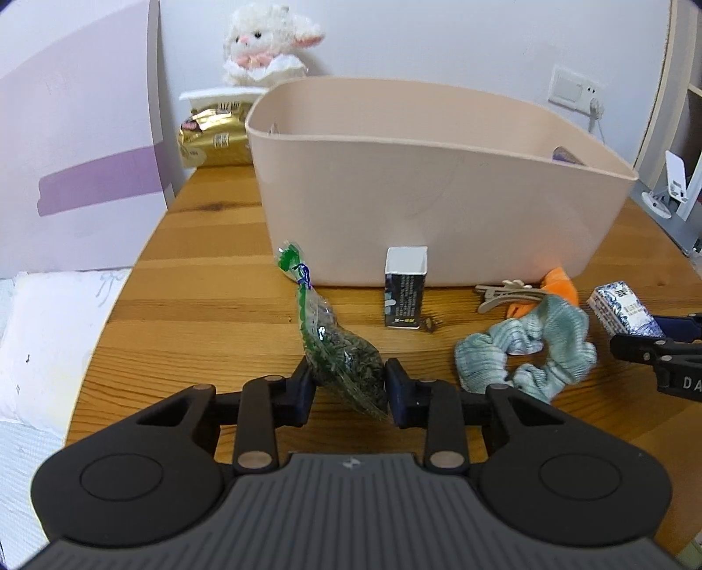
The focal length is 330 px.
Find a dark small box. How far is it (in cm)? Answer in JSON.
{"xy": [405, 287], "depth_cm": 18.7}
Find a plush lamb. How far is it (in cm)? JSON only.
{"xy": [263, 44], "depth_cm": 36.3}
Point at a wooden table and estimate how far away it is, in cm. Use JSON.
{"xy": [211, 307], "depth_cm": 22.2}
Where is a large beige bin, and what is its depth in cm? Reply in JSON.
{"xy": [439, 184], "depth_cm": 16.1}
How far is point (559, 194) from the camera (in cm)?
16.5
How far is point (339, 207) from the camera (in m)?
0.174
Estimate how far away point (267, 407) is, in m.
0.082
